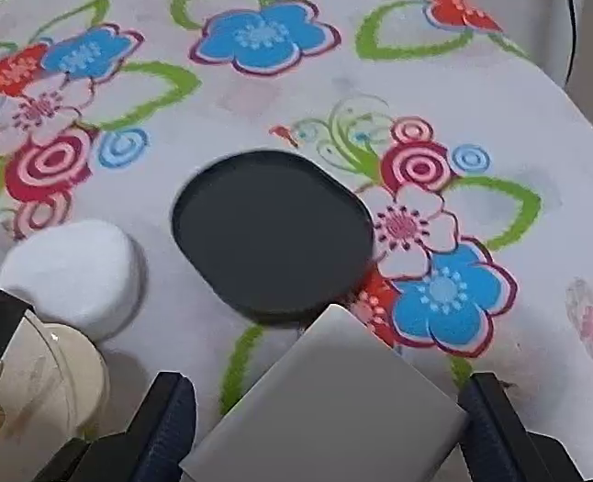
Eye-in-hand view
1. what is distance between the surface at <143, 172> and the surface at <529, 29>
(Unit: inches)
30.4 in
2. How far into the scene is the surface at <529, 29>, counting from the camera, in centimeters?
79.7 cm
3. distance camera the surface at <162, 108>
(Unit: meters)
0.264 m
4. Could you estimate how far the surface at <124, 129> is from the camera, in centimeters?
25.7 cm
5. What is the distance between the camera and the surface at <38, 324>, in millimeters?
135 mm
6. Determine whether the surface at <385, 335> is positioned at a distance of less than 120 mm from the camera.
No
